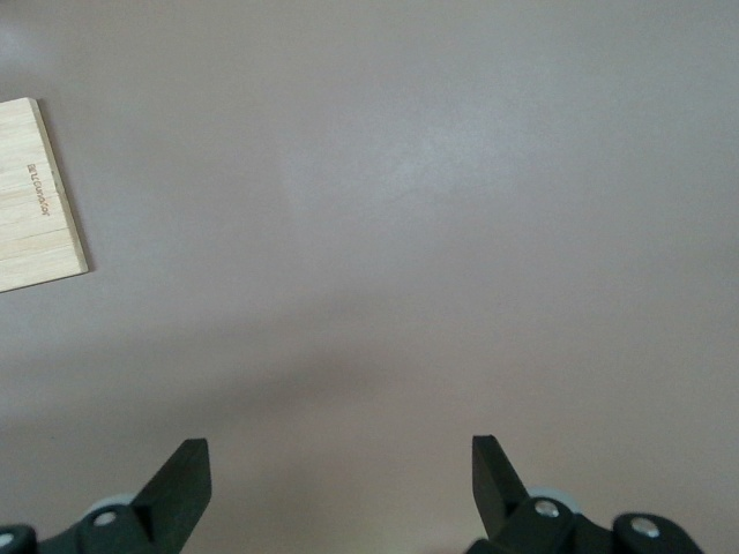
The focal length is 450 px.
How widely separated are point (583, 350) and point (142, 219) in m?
0.644

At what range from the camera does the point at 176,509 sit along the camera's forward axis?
124 millimetres

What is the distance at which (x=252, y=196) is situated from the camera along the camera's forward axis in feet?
1.995

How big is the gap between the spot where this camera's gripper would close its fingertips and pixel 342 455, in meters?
0.532

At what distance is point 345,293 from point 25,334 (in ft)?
1.521

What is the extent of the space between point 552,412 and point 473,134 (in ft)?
1.344

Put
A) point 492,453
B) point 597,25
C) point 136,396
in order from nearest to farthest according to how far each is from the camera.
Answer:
point 492,453, point 597,25, point 136,396

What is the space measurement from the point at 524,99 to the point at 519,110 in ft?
0.050

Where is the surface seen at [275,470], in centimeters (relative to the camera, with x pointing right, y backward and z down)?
(-14.4, -66.0, 28.4)

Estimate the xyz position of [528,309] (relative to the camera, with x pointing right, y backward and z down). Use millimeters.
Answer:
(219, -625, 44)

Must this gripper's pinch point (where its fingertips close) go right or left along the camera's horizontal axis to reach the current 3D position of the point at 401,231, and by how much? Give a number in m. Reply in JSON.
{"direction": "right", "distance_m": 0.050}

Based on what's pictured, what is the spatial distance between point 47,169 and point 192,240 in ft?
0.682

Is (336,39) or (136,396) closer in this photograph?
(336,39)

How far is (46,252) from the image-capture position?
1.980 feet

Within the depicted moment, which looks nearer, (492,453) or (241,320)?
(492,453)

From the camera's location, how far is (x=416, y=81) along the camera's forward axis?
0.586 meters

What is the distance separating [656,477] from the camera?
2.151ft

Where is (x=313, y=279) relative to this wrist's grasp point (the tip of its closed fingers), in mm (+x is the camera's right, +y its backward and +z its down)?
(-71, -458, -58)

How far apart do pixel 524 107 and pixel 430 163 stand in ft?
0.473

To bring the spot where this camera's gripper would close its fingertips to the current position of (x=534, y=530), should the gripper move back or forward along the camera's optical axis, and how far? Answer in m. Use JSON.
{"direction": "back", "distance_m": 0.066}

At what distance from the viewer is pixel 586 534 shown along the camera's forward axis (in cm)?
10.1

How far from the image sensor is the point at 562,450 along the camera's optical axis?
2.139ft

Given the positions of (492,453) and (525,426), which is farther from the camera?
(525,426)

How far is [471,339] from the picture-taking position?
0.631 m

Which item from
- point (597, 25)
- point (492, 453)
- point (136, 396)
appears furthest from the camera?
point (136, 396)

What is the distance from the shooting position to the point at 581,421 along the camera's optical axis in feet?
2.119

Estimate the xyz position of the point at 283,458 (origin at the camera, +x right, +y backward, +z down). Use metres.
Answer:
(-0.131, -0.657, 0.266)
